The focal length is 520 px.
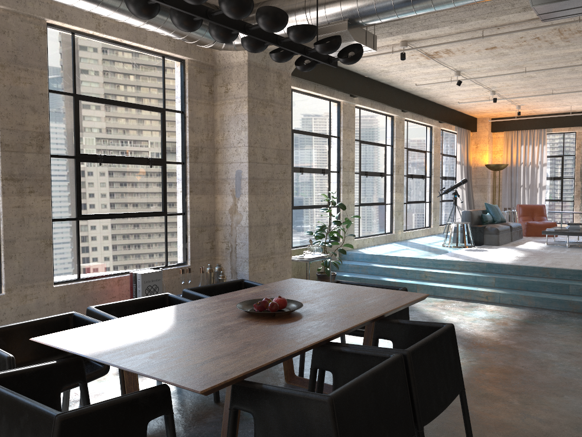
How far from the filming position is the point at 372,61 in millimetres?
8595

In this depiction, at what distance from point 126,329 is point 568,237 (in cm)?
924

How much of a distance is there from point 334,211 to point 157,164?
407cm

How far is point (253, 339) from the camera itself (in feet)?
9.16

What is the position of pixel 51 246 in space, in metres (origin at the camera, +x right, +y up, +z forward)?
(-2.31, -0.27, 5.07)

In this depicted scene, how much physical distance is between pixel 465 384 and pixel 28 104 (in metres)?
4.55

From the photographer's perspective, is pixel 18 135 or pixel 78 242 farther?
pixel 78 242

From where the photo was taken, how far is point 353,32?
5239 mm

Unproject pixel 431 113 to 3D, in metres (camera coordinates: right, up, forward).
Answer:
(3.29, 2.47, 12.28)

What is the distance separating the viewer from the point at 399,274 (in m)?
8.40

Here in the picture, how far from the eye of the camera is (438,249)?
982cm

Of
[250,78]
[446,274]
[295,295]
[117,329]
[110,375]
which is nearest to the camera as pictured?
[117,329]

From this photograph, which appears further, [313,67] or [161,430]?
[313,67]

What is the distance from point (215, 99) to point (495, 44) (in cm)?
411

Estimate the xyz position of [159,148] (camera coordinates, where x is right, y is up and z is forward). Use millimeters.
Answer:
(-1552, 821, 6186)

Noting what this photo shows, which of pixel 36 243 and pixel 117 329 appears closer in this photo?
pixel 117 329

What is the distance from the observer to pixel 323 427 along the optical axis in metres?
2.07

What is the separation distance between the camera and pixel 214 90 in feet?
22.3

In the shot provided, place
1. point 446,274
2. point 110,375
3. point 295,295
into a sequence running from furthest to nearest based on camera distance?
point 446,274 > point 110,375 > point 295,295

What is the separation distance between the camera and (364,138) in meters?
10.3

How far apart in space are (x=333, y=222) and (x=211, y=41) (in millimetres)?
3392

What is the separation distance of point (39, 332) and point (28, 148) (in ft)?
7.31

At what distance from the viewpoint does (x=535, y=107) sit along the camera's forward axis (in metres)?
13.3
